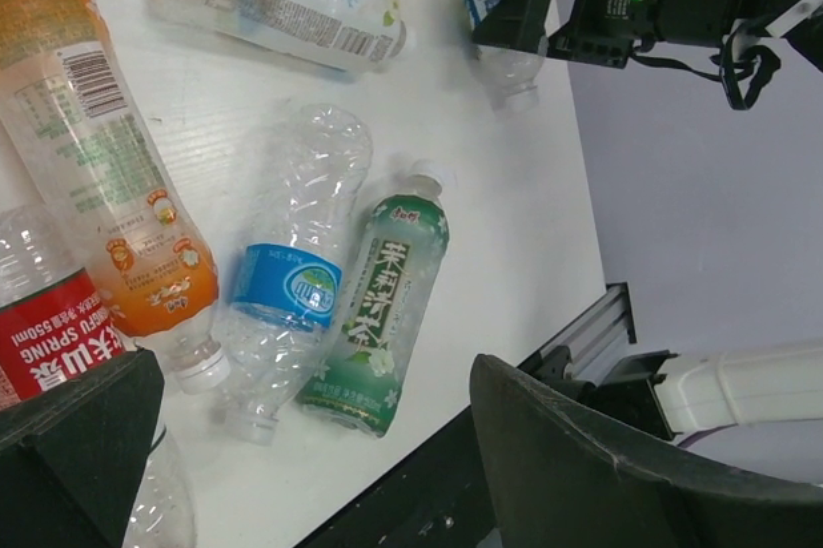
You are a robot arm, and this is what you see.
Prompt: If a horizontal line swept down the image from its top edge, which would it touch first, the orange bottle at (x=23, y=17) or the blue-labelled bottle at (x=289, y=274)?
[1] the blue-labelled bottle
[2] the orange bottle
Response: [2] the orange bottle

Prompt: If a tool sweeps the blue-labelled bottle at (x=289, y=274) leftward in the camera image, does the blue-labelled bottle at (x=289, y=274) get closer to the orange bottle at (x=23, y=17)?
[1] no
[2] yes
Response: [2] yes

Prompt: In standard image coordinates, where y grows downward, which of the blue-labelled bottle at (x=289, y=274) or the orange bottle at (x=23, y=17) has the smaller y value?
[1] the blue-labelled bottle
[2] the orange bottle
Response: [2] the orange bottle

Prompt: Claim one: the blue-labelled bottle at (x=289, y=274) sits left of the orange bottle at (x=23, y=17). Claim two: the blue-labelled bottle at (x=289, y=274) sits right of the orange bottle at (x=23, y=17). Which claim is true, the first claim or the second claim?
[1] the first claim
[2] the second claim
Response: [2] the second claim

